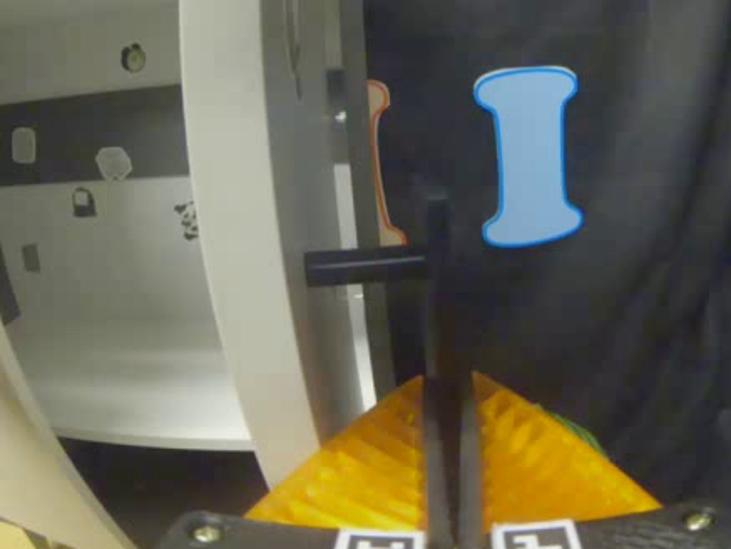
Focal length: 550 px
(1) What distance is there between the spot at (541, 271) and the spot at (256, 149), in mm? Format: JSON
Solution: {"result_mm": 736}
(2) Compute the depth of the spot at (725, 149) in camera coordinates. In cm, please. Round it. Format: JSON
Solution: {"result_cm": 68}
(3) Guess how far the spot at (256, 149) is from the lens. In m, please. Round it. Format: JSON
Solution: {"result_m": 0.11}
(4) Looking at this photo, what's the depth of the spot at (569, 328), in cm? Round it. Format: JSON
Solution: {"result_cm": 82}
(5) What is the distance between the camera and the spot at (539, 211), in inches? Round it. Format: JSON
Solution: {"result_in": 29}
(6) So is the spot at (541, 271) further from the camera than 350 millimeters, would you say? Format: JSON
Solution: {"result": true}
